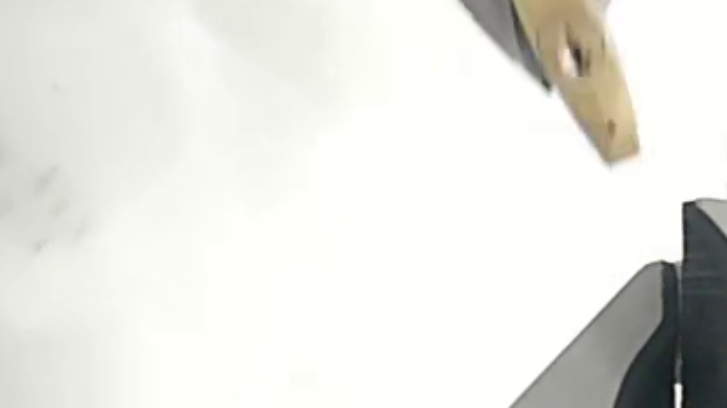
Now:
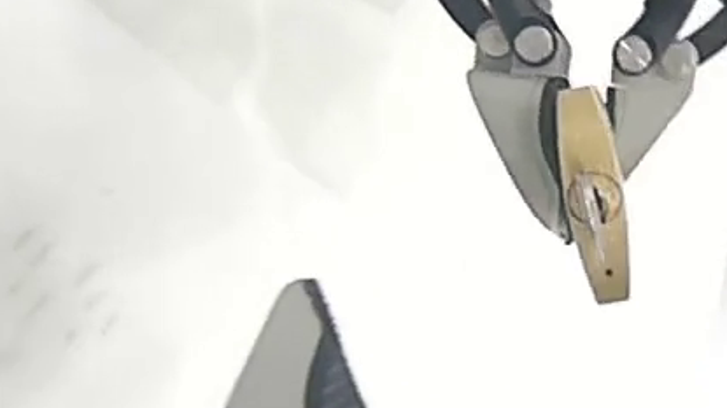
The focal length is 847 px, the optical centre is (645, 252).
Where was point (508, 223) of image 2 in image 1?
[492, 120]
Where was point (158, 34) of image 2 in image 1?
out of view
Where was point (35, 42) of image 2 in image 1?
out of view
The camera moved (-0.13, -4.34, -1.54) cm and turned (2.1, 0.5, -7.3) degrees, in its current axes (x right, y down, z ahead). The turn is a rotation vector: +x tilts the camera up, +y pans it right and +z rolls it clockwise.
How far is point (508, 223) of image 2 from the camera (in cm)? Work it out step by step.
Same point in image 1: (492, 120)
Lens distortion: small
With the camera's turn undone = (492, 120) rotated by (-2.1, -0.5, 7.3) degrees = (501, 133)
Disparity in y = 133 - 223 = -90 px
Pixels from centre = 133 - 252 = -119 px
Depth = (focal length * move down - pixels from centre * move ahead) / disparity = (847 * (-4.34) - (-119) * (-1.54)) / (-90) = (-3675.98 - 183.26) / (-90) = -3859.24 / (-90) = 42.9 cm
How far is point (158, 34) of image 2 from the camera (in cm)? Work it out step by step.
Same point in image 1: out of view, so can't triangulate
Estimated depth ~ 27.6 cm
